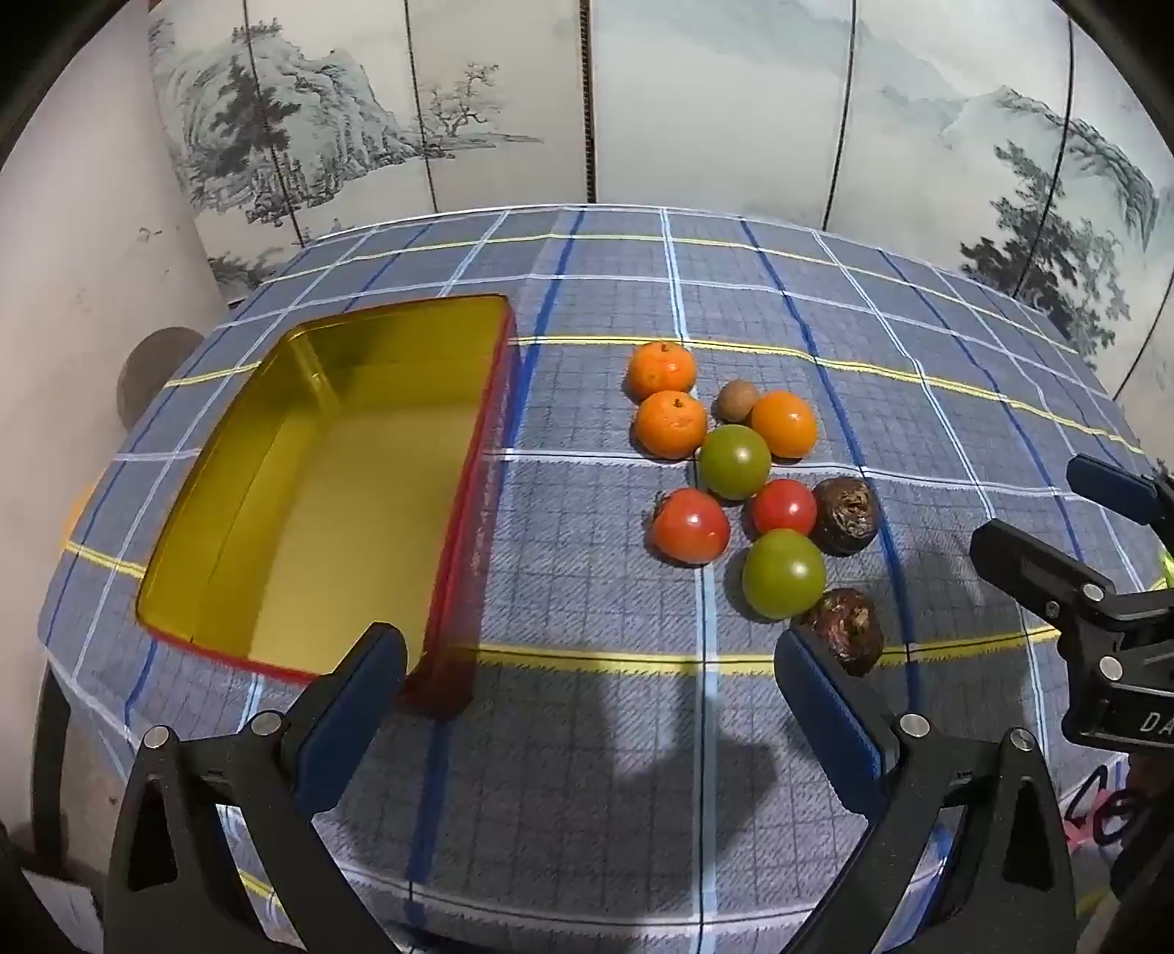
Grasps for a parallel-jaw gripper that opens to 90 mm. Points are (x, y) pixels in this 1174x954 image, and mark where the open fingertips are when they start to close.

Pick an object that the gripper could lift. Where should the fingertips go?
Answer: [[633, 594], [726, 489]]

